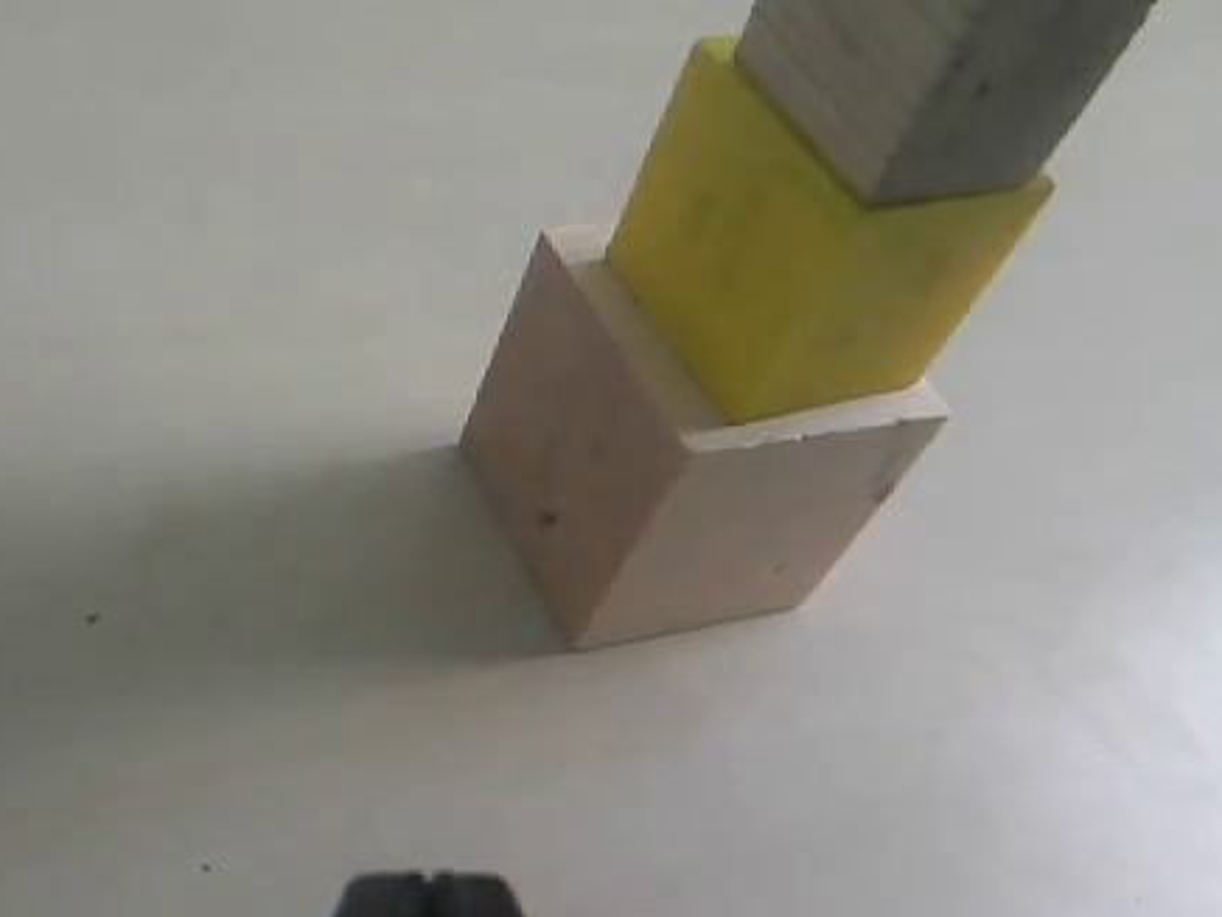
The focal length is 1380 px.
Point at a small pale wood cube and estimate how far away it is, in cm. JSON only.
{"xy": [651, 517], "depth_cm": 32.6}
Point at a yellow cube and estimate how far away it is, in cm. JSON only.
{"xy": [802, 295], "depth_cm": 29.1}
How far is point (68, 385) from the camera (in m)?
0.379
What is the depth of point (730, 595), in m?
0.376
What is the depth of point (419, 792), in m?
0.330
